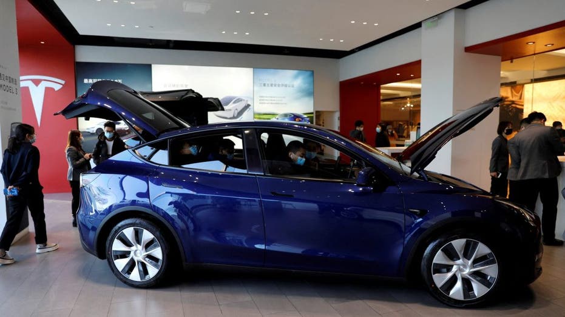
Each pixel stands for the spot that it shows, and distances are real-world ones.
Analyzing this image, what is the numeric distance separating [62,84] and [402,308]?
9904mm

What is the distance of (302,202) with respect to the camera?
9.25ft

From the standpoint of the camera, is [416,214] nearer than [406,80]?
Yes

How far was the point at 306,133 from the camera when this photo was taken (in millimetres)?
3010

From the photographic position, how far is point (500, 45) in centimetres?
721

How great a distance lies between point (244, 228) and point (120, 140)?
3.51m

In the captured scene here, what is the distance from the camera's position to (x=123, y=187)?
123 inches

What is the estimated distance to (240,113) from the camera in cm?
1144

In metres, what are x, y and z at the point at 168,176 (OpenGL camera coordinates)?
(-0.93, -0.15, -3.06)

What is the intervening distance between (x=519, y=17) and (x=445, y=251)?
585 cm

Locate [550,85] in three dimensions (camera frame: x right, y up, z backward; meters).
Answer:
(6.39, 1.75, -8.92)

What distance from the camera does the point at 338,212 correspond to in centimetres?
279

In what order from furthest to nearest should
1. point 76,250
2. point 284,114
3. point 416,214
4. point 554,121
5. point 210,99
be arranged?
point 284,114
point 554,121
point 210,99
point 76,250
point 416,214

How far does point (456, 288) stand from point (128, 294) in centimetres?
259

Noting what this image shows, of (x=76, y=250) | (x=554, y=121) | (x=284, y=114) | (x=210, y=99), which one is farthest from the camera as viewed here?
(x=284, y=114)

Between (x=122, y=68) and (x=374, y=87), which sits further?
(x=374, y=87)

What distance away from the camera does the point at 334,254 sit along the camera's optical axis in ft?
9.29

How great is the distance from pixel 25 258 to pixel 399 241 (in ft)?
13.2

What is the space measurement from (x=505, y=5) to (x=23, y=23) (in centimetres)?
930

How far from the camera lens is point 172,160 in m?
3.17

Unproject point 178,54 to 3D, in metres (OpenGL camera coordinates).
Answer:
(-3.02, 3.02, -10.81)

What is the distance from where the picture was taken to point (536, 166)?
4.46m

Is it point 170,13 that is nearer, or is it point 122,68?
point 170,13
